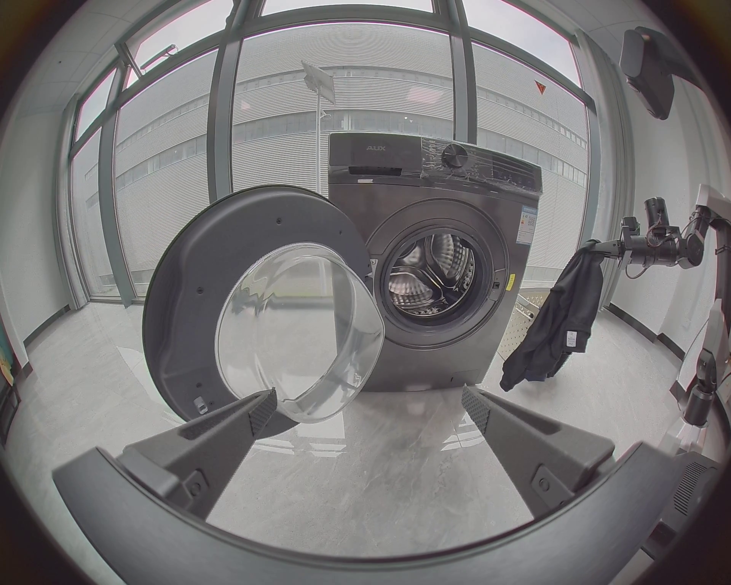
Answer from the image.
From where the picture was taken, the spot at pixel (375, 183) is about 421 mm away.
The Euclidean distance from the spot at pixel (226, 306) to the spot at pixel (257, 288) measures 46 mm.
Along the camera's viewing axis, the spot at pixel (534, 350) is 369 mm out.
